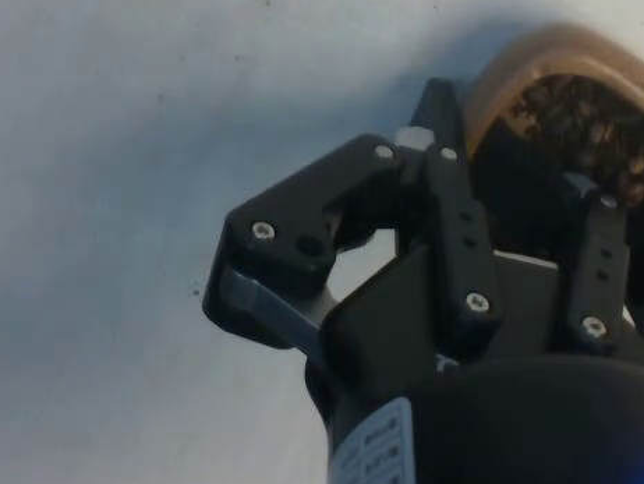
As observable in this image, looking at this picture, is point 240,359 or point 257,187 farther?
point 240,359

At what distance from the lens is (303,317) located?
0.528ft

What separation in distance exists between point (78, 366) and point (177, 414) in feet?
0.153

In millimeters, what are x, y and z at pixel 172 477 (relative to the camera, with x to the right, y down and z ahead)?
(-68, 106, 386)

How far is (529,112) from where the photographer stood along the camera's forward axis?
0.778 ft

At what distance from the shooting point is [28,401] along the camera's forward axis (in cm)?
35.6

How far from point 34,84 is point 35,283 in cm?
8.3

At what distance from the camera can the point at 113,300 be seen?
32.4 centimetres

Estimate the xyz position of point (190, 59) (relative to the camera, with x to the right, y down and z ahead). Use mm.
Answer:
(-41, -56, 264)

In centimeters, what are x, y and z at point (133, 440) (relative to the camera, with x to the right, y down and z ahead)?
(-8.2, 8.6, 37.1)

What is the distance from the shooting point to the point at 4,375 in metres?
0.348

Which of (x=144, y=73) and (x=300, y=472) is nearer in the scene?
(x=144, y=73)

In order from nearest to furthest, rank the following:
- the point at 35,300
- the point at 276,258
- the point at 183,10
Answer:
the point at 276,258 < the point at 183,10 < the point at 35,300

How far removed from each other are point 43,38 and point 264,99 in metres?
0.068

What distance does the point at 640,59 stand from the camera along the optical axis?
26.1 centimetres

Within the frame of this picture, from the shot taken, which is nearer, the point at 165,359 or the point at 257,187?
the point at 257,187

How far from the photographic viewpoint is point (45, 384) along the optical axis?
351mm

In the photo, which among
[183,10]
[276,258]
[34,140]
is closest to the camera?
[276,258]

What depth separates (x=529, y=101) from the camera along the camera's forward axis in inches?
9.30

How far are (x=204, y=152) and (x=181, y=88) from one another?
0.024 meters

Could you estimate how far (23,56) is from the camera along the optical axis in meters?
0.265

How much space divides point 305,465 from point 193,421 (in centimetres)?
5.6

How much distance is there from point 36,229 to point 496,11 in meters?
0.173
